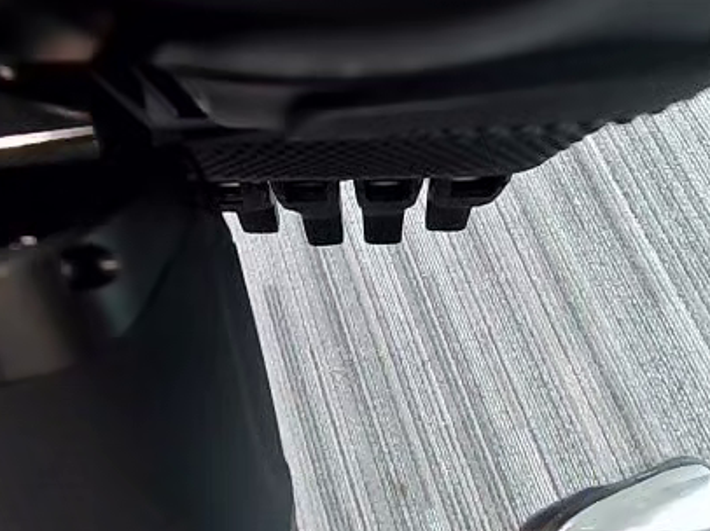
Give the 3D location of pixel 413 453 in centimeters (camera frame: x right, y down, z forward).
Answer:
(6.4, 20.4, 55.8)

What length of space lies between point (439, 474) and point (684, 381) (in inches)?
10.04

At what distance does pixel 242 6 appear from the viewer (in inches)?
1.70

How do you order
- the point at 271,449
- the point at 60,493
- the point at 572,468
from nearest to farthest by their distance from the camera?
the point at 60,493 < the point at 271,449 < the point at 572,468

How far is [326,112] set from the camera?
0.05 meters

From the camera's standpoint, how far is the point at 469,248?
2.020 feet

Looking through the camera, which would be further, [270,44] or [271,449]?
[271,449]

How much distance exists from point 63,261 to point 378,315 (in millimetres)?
582

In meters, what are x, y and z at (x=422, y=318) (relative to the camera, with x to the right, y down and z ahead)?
(0.077, 0.062, 0.604)

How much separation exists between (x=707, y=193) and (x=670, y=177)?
38mm

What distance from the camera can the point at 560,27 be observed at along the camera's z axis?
0.05 m

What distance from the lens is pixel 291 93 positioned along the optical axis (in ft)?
0.17

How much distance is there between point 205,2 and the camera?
0.140 feet

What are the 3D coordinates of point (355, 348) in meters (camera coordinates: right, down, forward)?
(0.001, 0.098, 0.612)

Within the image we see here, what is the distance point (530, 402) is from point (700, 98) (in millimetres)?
377

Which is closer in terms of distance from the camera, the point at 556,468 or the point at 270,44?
the point at 270,44

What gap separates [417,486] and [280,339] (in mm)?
233

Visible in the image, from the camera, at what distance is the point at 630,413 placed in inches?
20.61

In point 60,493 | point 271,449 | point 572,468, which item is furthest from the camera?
point 572,468

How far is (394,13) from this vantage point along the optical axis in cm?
4.5

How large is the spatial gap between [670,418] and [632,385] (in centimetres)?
4.4

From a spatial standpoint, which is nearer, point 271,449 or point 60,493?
point 60,493

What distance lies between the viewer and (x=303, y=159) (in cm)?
6.8
